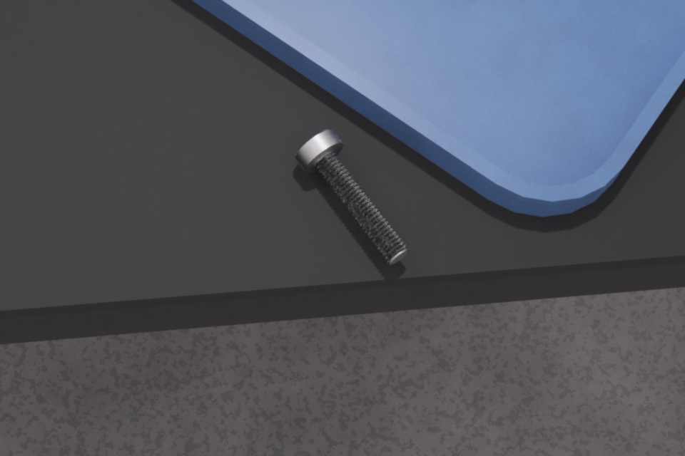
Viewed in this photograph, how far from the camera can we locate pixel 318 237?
532 mm

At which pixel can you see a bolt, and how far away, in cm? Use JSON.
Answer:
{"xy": [349, 192], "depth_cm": 52.7}

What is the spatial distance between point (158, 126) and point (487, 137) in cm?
10.7

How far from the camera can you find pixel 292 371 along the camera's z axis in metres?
1.14

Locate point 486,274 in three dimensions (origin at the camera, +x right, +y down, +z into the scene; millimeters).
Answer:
(46, 15, 535)

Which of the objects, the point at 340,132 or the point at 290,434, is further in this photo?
the point at 290,434

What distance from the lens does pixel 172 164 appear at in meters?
0.54

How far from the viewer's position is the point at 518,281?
1.777 feet

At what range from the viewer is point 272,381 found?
1.14 metres

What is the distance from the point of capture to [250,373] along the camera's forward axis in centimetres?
114.0

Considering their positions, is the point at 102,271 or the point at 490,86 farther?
the point at 490,86

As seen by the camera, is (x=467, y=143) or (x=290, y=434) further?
(x=290, y=434)

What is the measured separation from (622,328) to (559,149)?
25.68 inches

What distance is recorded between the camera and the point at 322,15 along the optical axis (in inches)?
21.95

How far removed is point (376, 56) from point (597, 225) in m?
0.09

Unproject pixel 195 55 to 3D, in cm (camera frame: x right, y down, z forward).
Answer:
(-4.8, -5.7, 55.0)

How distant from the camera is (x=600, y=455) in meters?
1.15

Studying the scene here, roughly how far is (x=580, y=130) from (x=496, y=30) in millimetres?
44
